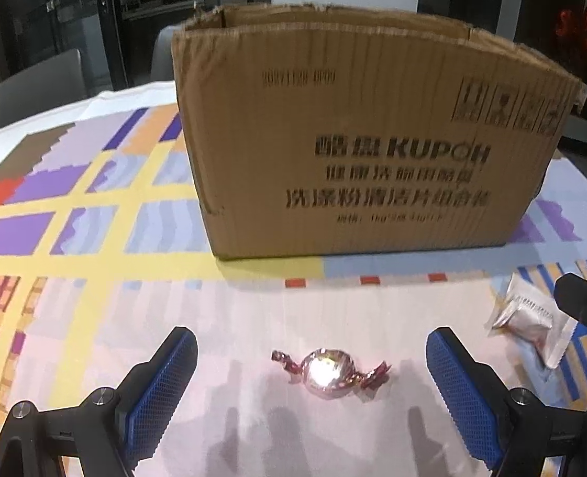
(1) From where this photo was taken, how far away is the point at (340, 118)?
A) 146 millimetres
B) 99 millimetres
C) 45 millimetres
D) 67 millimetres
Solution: A
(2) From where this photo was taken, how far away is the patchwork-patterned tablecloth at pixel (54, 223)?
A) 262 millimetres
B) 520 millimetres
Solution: A
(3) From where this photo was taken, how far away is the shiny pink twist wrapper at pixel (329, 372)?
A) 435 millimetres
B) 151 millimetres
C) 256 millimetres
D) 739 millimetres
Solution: B
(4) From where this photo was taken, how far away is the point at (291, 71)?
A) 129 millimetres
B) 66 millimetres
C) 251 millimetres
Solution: A
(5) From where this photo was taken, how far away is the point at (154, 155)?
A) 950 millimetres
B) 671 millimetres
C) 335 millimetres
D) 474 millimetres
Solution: C
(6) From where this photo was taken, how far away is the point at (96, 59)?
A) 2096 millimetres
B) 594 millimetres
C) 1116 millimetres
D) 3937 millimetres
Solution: A
